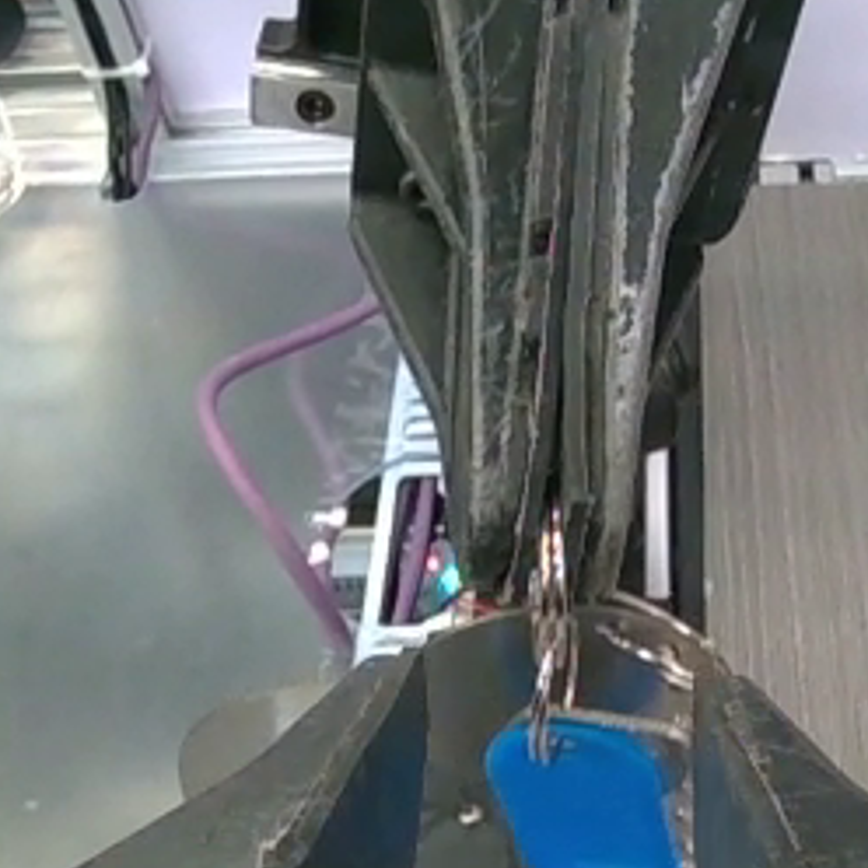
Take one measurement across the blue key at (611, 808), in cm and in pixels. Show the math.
Real span ~ 2.0 cm
Edges: (512, 825), (667, 800)
Span in pixels = sqrt((667 - 512)**2 + (825 - 800)**2) = 157 px
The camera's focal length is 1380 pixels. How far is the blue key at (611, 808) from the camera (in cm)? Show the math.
Depth = focal length * real span / span in pixels = 1380 * 2.0 / 157 = 17.6 cm
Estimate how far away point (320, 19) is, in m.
0.204
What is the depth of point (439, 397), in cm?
18.0
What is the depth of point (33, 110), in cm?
79.3
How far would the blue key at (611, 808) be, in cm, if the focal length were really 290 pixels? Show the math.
Depth = focal length * real span / span in pixels = 290 * 2.0 / 157 = 3.7 cm
